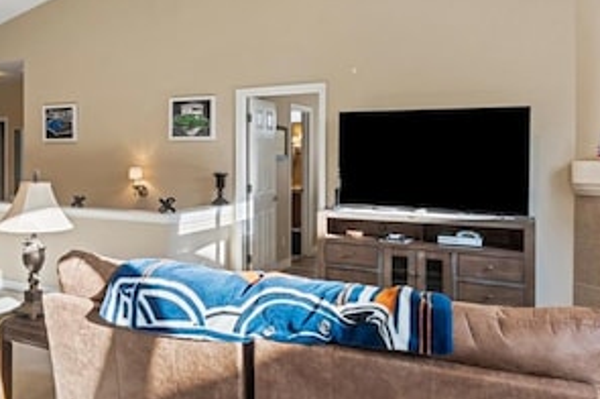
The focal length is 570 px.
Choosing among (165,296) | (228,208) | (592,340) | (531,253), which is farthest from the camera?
(228,208)

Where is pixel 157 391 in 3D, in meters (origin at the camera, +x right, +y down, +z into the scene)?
(-0.51, 0.66, 1.96)

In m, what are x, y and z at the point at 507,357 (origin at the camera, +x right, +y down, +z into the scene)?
(0.51, 0.40, 1.65)

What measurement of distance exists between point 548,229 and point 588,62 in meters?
1.32

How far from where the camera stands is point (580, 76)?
4855 mm

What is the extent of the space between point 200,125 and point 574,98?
3.40 metres

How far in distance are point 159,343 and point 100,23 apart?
18.4 ft

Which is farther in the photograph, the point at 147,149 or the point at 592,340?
the point at 147,149

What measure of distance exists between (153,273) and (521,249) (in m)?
3.44

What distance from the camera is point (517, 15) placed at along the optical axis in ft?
16.2

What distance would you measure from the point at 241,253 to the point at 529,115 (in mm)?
2947

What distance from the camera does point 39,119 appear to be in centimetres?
690

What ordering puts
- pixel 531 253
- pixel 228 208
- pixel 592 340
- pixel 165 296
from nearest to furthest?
pixel 592 340
pixel 165 296
pixel 531 253
pixel 228 208

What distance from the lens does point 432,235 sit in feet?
16.5

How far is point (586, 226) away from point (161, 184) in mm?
4019

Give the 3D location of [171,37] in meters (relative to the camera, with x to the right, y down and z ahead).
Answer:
(-1.46, -1.82, 6.16)

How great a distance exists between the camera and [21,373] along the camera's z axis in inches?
132

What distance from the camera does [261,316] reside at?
5.97ft

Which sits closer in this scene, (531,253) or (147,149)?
(531,253)

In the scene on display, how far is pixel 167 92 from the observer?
6238 millimetres

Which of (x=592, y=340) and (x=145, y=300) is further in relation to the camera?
(x=145, y=300)

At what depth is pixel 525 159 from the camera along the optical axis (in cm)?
469

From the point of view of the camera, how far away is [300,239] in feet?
26.7
